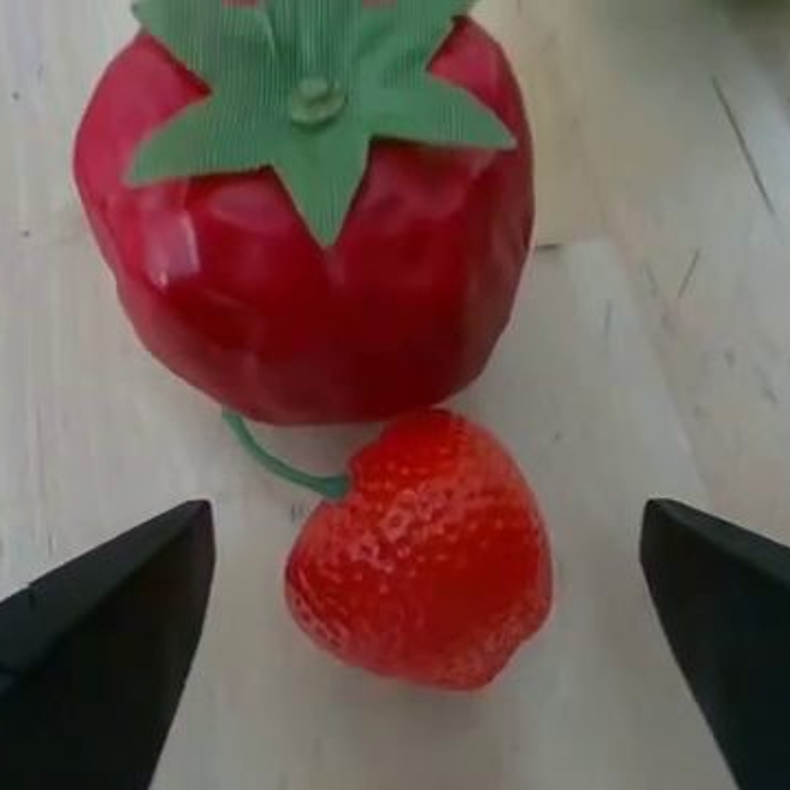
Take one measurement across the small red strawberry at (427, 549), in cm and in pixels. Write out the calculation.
Actual size: about 3.6 cm
Endpoints: (290, 554), (547, 546)
Size in the image = sqrt((547 - 290)^2 + (554 - 546)^2) = 257 px
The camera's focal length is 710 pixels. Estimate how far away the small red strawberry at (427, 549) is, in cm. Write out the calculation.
Depth = focal length * actual size / size in the image = 710 * 3.6 / 257 = 9.9 cm
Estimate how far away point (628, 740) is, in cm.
11.5
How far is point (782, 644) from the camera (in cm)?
7.7
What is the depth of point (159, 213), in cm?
8.2
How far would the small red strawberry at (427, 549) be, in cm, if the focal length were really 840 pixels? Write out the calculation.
Depth = focal length * actual size / size in the image = 840 * 3.6 / 257 = 11.8 cm
